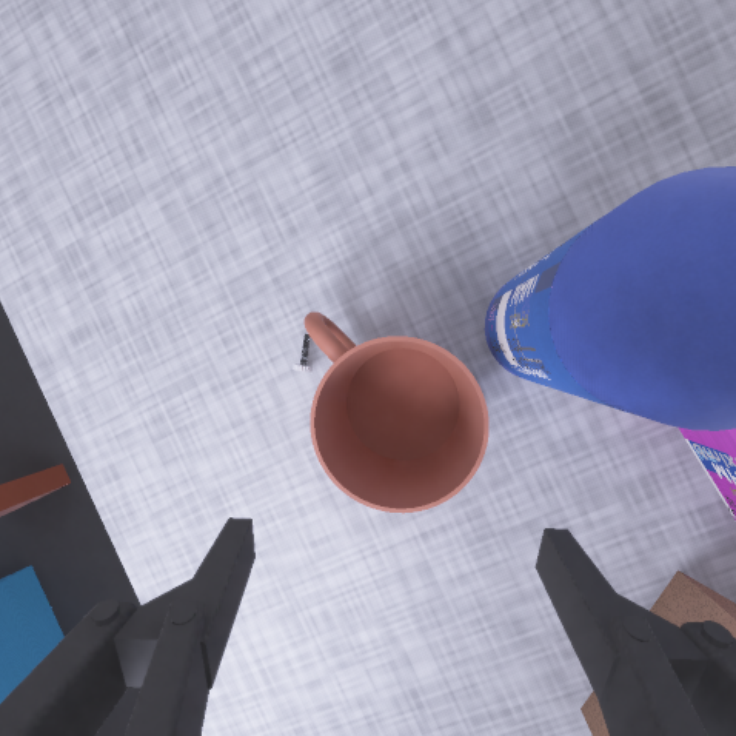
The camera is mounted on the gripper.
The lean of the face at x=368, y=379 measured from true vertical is 90 deg.
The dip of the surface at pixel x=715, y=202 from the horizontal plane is 64 deg.
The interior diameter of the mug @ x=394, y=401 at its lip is 8cm.
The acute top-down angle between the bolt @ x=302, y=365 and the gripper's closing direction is 83 deg.
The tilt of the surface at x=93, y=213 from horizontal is 0 deg.
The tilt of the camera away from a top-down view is 7 deg.
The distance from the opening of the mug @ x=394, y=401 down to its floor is 7cm.
